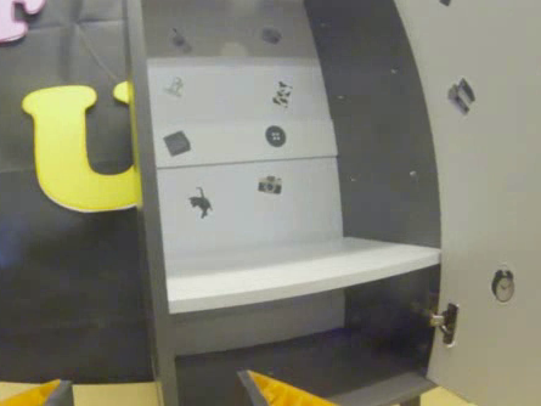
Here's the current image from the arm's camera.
Is point 195,278 set back farther from the camera than point 28,174? Answer in JSON. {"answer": false}
From where this photo was taken, how far away is point 83,344? (in cm) Round it. Answer in JSON. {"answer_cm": 73}
I'd like the distance from the camera to point 420,152. (in cm) Round it. Answer in JSON. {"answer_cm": 53}
Find the depth of point 249,4. (in cm) Round it. Answer in JSON. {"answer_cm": 73}
What's the range from the camera to point 309,92? (in cm) Round it. Answer in JSON. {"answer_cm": 76}
